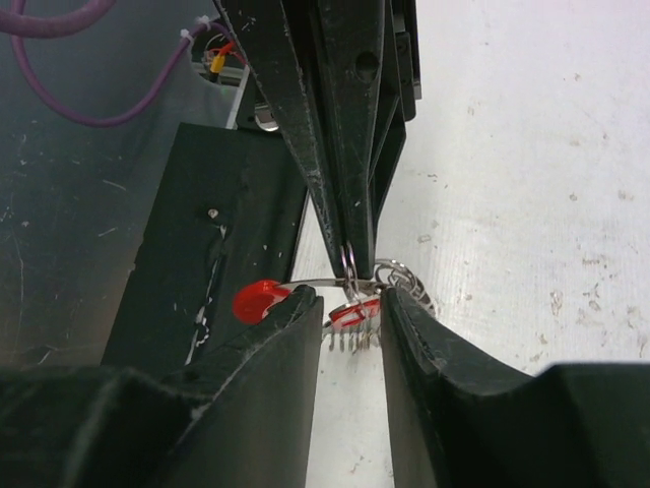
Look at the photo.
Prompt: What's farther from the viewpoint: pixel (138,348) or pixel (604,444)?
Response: pixel (138,348)

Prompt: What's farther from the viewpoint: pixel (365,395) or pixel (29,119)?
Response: pixel (29,119)

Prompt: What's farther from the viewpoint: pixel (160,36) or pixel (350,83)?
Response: pixel (160,36)

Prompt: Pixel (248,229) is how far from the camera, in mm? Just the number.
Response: 399

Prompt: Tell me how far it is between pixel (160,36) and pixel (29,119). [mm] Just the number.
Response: 154

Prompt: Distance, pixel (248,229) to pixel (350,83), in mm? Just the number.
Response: 263

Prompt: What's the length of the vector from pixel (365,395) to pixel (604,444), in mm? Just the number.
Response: 335

